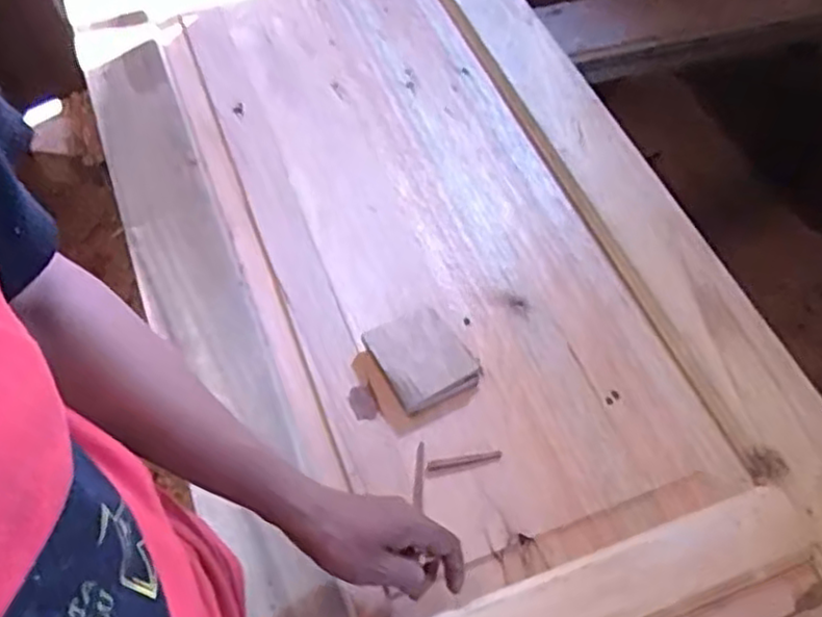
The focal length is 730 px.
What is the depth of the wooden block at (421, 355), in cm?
71.4
